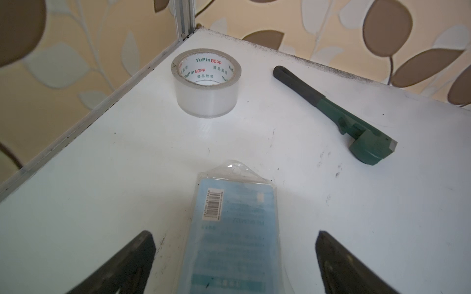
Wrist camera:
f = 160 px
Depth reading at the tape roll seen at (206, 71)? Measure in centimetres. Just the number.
27.4
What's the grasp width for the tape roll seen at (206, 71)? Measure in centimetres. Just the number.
8.1
